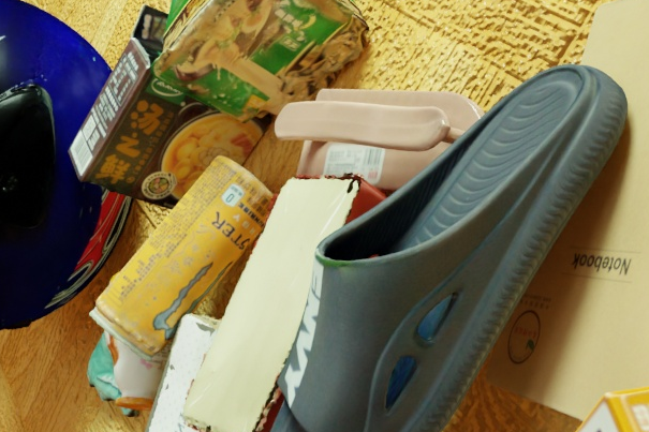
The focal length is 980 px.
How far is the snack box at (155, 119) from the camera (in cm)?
72.8
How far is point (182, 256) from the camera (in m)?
0.661
